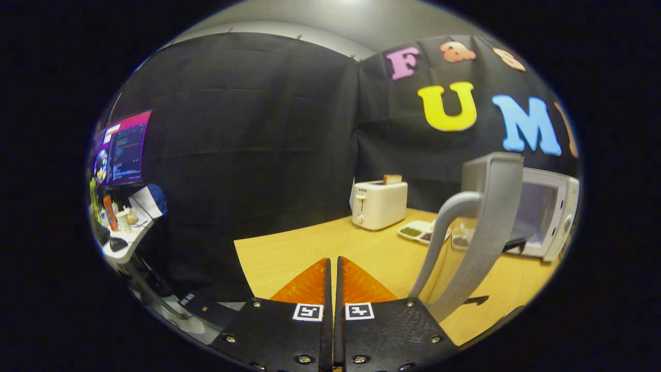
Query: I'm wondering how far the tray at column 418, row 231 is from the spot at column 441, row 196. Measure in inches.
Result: I'd say 12.0 inches.
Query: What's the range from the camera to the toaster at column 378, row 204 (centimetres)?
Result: Roughly 50.2 centimetres.
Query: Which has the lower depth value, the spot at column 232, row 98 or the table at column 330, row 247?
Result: The table at column 330, row 247 is closer.
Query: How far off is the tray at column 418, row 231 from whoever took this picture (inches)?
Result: About 19.1 inches from the camera.
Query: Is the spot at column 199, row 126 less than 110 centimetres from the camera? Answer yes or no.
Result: yes
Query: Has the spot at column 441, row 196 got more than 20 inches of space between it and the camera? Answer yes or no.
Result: yes
